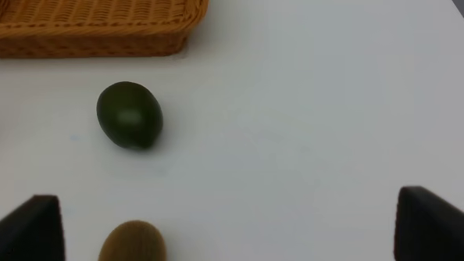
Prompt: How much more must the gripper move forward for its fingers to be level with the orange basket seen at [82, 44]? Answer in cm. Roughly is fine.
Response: 41 centimetres

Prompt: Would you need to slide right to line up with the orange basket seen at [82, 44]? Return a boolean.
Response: false

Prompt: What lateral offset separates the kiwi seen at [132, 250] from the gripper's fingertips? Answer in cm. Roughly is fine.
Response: left: 6 centimetres

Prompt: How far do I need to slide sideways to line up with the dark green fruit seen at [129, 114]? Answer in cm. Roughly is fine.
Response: left: 8 centimetres

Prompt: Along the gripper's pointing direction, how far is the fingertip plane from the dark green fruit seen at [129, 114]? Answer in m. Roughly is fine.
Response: 0.29 metres

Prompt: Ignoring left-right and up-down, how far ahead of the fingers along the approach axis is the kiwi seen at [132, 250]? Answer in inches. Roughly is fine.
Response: 7 inches

